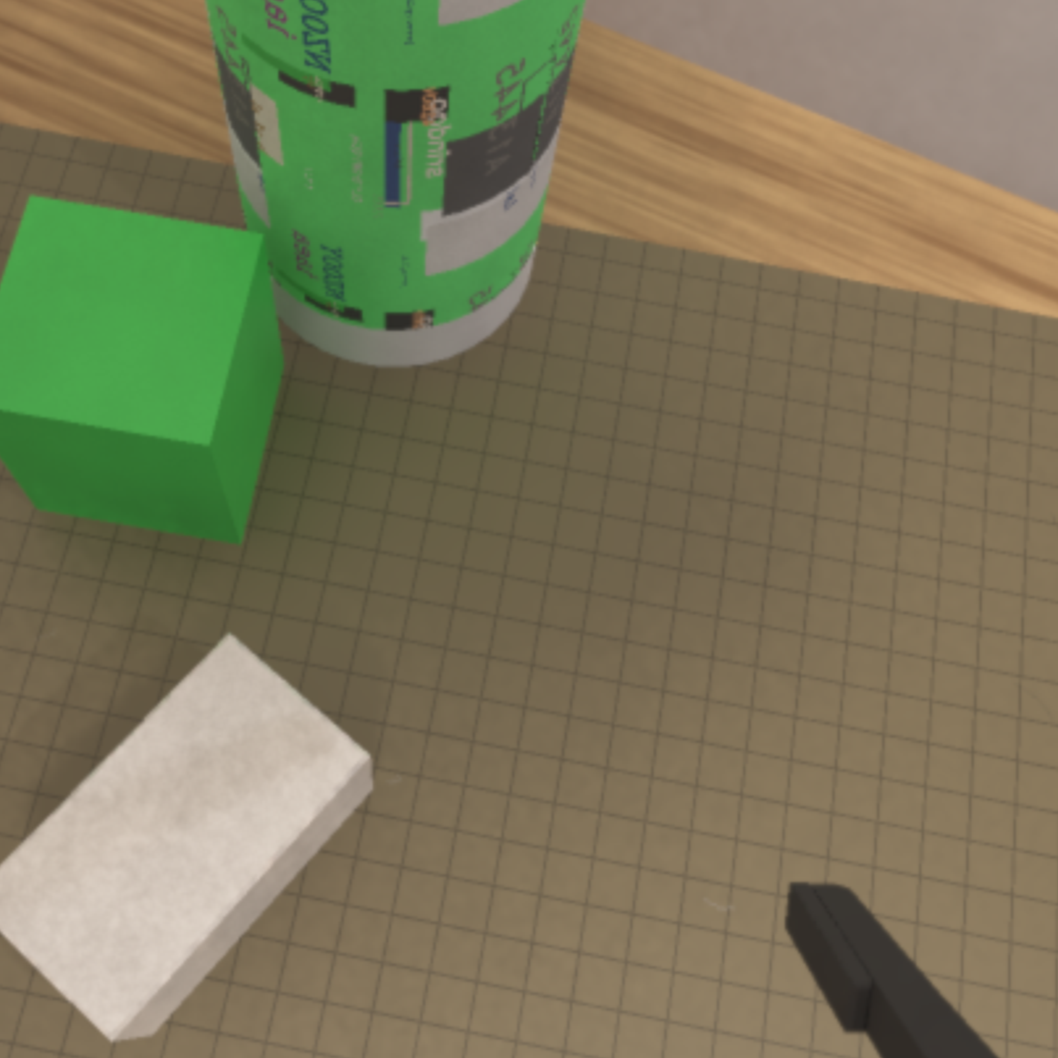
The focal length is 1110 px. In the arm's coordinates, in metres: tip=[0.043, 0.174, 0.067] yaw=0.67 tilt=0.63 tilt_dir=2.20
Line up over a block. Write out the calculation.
Block: pixel (177, 841)
Spot straight below the gripper: (352, 952)
Offset right in the picture ≈ -0.030 m
Offset up in the picture ≈ 0.019 m
Picture right, in the arm's axes = (cos(yaw), sin(yaw)) = (cos(0.67), sin(0.67)) = (0.784, 0.621)
Picture up, in the arm's axes = (-sin(yaw), cos(yaw)) = (-0.621, 0.784)
Move = offset right · picture right + offset up · picture up = -0.030 · (0.784, 0.621) + 0.019 · (-0.621, 0.784) = (-0.035, -0.004) m
New position = tip + move = (0.043, 0.174) + (-0.035, -0.004) = (0.008, 0.170) m
Length of the move = √((-0.035)² + (-0.004)²) = 0.035 m
Lined up to begin with (within 0.02 m)? 0.035 ≥ 0.02, so no
